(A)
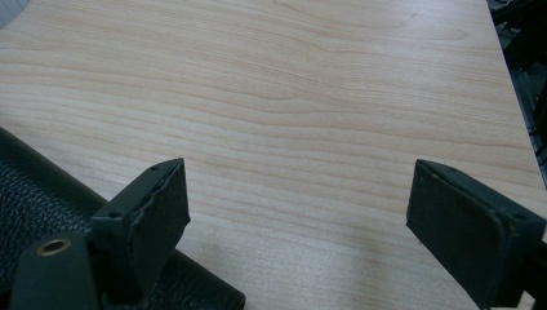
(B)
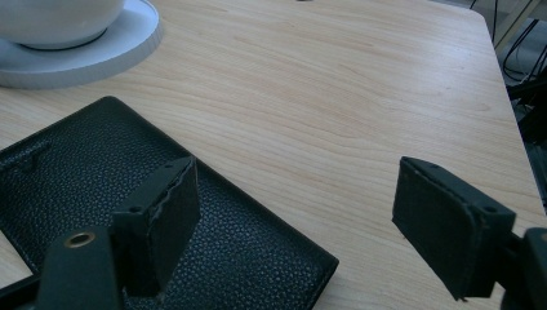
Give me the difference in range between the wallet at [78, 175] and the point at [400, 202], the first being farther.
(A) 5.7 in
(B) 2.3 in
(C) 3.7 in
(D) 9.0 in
B

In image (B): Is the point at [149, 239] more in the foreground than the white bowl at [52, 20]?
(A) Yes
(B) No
A

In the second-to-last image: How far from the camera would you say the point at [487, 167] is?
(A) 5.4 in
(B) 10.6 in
A

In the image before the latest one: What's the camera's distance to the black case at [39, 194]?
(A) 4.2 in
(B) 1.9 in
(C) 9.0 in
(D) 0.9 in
A

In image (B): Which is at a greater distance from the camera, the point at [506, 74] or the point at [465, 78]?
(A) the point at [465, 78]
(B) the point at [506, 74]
B

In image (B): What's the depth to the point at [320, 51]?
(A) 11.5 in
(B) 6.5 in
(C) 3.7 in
A

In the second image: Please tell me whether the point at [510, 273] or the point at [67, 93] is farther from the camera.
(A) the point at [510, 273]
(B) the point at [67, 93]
B

